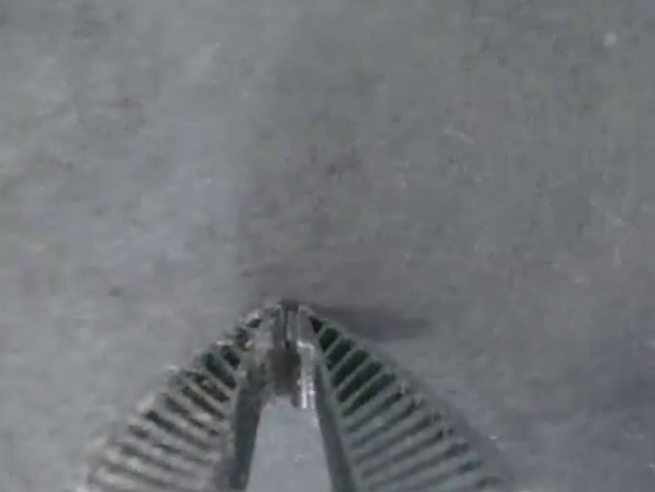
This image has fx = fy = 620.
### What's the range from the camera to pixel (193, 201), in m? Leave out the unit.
0.117

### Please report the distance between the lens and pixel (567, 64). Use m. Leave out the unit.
0.105

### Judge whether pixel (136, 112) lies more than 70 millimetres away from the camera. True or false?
true

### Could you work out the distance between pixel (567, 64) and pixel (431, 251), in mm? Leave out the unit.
40

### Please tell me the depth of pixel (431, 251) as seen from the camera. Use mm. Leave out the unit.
114

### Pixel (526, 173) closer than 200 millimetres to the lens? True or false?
true

